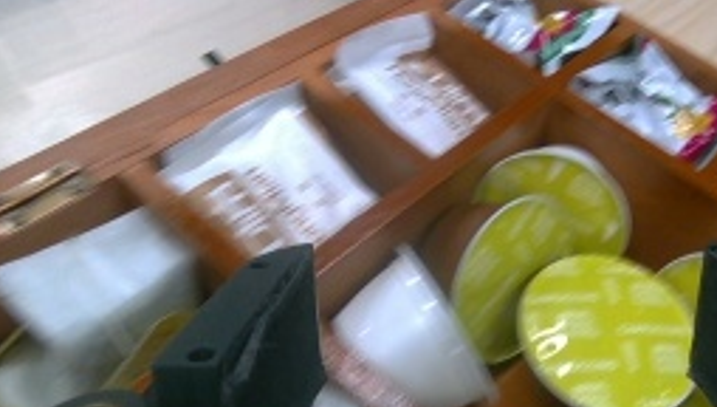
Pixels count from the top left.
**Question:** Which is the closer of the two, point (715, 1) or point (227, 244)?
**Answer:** point (227, 244)

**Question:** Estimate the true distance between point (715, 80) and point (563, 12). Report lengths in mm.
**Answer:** roughly 70 mm

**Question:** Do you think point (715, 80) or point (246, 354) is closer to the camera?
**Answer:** point (246, 354)

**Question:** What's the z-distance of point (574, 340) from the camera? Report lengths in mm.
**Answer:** roughly 163 mm

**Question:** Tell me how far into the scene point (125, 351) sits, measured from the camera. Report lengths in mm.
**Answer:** roughly 156 mm

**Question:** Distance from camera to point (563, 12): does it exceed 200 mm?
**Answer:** yes

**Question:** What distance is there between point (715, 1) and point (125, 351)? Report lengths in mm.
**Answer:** roughly 392 mm

